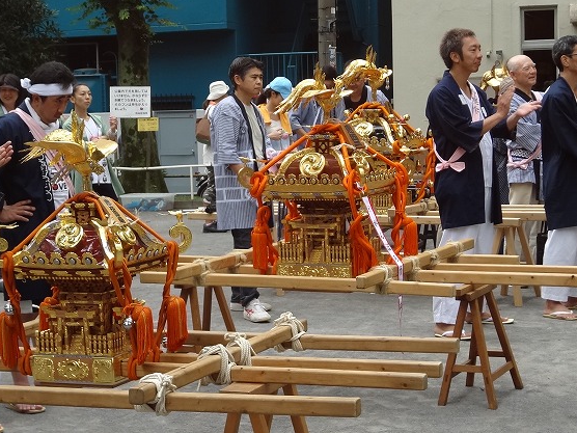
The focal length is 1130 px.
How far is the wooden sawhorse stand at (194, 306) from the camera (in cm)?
679.1
